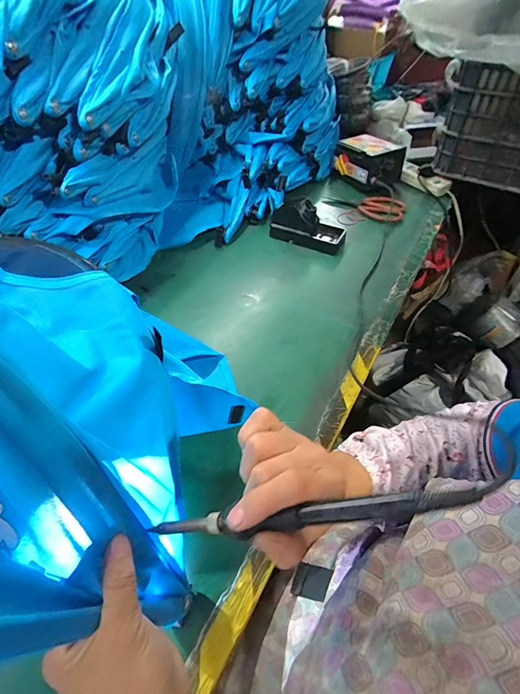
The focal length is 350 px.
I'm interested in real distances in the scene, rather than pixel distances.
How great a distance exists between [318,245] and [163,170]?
329mm

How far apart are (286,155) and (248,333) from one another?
439 mm

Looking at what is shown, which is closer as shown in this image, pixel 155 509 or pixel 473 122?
pixel 155 509

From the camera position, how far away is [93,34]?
47.0cm

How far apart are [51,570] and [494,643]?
251 mm

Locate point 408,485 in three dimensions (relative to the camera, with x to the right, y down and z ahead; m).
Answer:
(0.134, 0.125, 0.320)

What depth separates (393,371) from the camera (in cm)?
103.0

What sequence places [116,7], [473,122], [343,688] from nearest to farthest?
[343,688] → [116,7] → [473,122]

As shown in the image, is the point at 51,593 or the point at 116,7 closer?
the point at 51,593

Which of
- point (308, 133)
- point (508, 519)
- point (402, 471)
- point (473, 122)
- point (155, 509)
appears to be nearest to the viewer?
point (508, 519)

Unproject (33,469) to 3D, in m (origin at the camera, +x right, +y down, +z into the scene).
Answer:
(-0.138, 0.075, 0.217)

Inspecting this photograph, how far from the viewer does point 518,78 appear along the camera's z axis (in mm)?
481

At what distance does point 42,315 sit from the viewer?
1.070 feet

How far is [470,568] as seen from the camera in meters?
0.210

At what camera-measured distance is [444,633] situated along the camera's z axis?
7.37 inches

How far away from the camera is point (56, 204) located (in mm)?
505

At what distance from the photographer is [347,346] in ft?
1.863

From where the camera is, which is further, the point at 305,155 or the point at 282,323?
the point at 305,155

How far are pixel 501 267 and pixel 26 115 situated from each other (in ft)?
3.520

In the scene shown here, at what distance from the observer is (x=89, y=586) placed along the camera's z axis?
23.7 cm

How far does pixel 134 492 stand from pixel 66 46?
0.544 meters

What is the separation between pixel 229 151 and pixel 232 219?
0.163 metres

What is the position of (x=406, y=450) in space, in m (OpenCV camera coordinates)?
(0.139, 0.099, 0.338)
